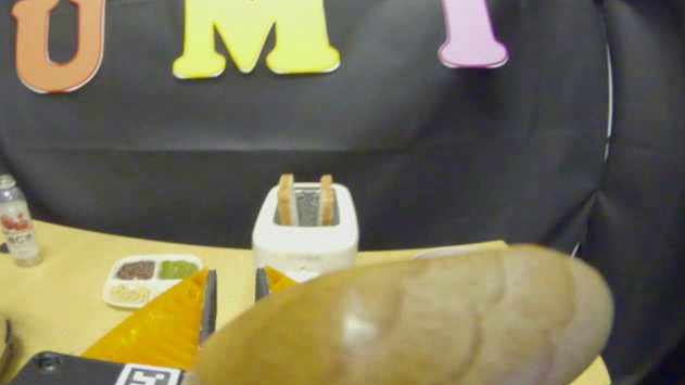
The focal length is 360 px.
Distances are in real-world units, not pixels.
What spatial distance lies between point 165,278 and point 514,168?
0.770m

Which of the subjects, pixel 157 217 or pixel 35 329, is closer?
pixel 35 329

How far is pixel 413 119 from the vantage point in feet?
2.328

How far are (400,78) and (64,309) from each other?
0.770m

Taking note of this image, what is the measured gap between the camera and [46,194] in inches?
24.01

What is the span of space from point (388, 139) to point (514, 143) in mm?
320

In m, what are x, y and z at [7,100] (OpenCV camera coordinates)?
(-0.756, -0.216, 0.494)

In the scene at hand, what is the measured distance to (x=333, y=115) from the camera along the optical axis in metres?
0.698

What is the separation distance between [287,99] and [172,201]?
0.360 meters

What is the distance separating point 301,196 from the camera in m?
0.476

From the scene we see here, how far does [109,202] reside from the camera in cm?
67.2

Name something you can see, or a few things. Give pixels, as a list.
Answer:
- wooden spoon (400, 362)

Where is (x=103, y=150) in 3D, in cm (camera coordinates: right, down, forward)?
(-52.0, -9.3, 63.2)

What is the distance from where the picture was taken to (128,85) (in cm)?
60.8

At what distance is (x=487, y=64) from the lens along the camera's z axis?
2.184 feet

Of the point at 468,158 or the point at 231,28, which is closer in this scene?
the point at 231,28

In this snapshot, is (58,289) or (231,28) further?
(231,28)

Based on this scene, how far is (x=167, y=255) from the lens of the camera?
0.565 metres
